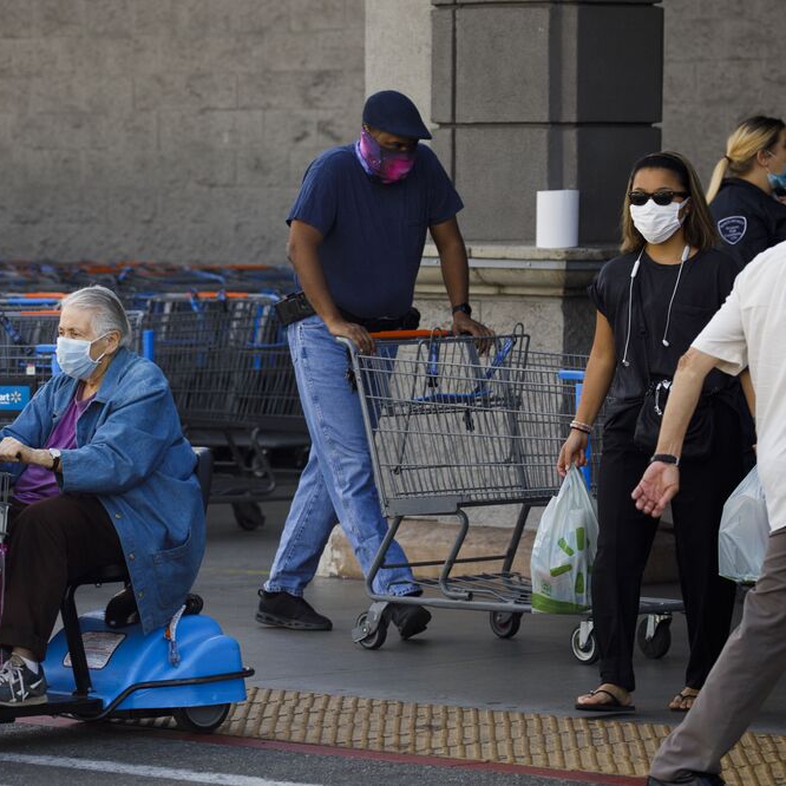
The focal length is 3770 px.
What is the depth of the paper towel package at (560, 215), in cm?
1637.5
